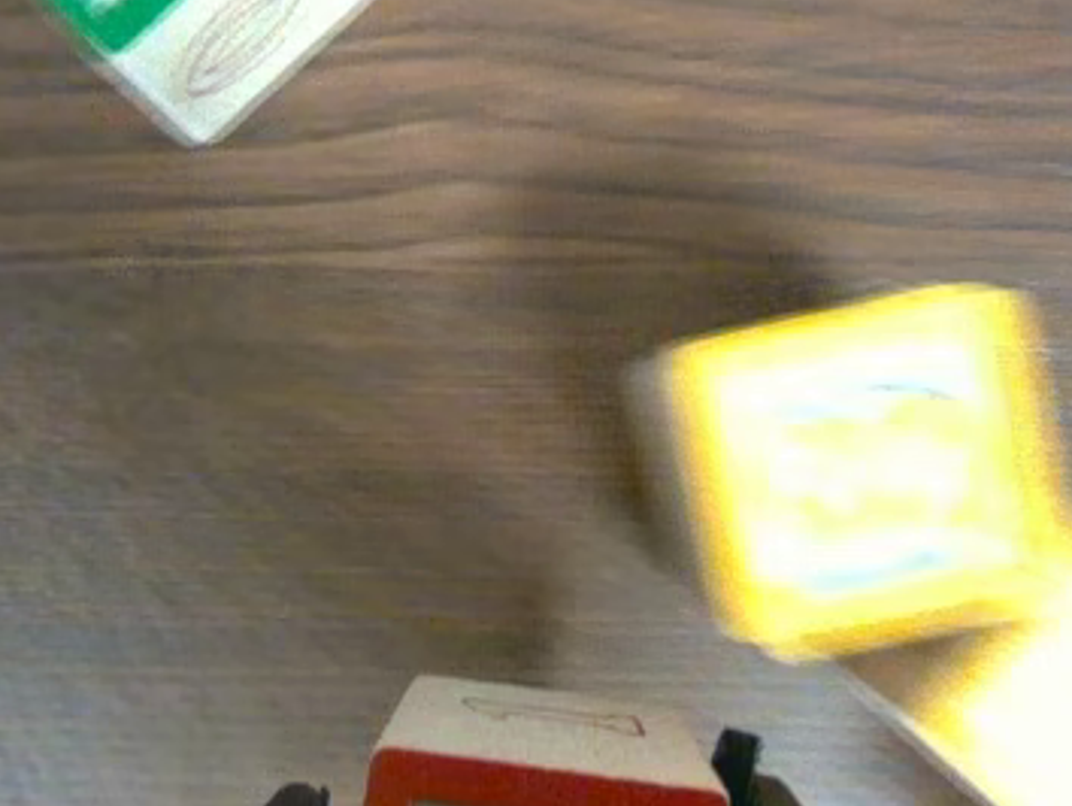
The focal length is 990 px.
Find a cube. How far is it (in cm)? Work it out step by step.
Location: (846, 425)
Edge pixels: (822, 313), (893, 639)
Size in the image = √((893 − 822)² + (639 − 313)²) = 334 px
Physical size ≈ 3.2 cm
Distance from the camera = focal length × physical size ÷ size in the image = 990 × 3.2 ÷ 334 = 9.5 cm
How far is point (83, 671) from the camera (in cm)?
12.8
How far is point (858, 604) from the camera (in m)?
0.093
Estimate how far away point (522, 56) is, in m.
0.124
